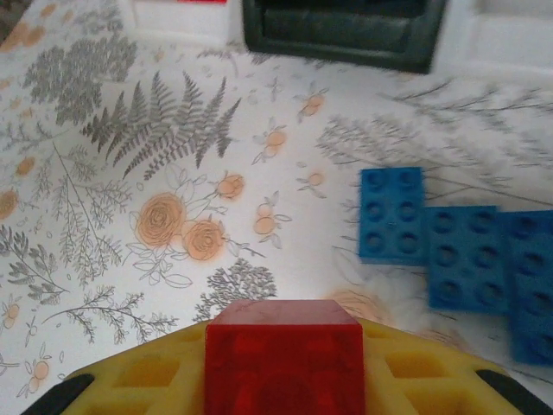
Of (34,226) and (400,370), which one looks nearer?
(400,370)

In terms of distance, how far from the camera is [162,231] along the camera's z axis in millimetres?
234

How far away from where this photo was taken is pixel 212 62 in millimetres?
276

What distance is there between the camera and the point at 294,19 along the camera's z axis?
0.202 meters

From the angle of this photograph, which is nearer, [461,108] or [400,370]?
[400,370]

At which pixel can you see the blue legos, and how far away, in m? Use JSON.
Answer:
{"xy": [467, 255], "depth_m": 0.149}

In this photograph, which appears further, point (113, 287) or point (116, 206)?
point (116, 206)

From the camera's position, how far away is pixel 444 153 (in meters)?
0.188

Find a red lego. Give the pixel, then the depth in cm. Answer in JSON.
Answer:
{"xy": [282, 349], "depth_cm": 6.6}

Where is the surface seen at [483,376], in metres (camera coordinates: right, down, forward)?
(0.037, 0.031, 0.060)

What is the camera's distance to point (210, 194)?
231 millimetres

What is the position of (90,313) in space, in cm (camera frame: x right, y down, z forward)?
(-13.0, 7.3, 23.1)

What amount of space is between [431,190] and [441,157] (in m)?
0.021

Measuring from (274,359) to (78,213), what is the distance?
258 mm

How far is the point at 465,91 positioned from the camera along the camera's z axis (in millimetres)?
197

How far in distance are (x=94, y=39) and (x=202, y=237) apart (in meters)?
0.271

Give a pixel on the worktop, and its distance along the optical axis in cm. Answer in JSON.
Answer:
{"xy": [130, 130], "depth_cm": 28.1}

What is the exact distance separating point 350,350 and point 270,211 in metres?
0.150

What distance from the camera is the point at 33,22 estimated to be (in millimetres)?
405

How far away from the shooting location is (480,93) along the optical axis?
193mm
